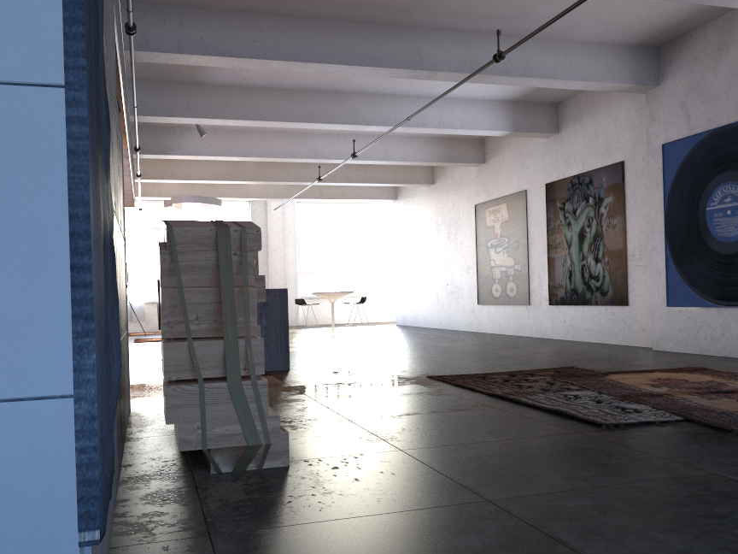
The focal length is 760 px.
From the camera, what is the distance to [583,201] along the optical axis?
11978 mm

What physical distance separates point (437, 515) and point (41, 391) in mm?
1654

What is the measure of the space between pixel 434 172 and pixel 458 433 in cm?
1418

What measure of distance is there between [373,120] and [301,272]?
11.9 meters

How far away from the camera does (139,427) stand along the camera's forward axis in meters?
5.18

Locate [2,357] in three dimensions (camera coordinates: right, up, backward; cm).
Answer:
(-81, -18, -169)

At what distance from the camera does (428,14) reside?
8533 mm

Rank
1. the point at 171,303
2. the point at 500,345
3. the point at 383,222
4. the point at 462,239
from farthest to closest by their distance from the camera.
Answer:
the point at 383,222, the point at 462,239, the point at 500,345, the point at 171,303

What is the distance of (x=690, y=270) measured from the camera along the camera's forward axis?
365 inches

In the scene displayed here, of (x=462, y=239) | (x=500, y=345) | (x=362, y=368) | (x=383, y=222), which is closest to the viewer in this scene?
(x=362, y=368)

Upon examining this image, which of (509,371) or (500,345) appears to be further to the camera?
(500,345)

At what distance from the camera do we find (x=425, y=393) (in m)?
6.38

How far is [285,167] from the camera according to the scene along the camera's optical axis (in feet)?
56.6

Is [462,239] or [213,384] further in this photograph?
[462,239]

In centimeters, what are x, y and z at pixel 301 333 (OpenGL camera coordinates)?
(-156, -133, -1771)

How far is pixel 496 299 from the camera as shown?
1505 cm

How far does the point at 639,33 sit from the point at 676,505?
781cm

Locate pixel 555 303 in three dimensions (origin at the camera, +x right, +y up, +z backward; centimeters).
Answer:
(320, -46, -1287)

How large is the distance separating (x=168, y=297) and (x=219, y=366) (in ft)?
1.44

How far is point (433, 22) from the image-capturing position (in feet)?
28.8

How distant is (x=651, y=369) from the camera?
7.50 meters

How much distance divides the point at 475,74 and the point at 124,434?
18.6ft

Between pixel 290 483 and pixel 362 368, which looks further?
pixel 362 368
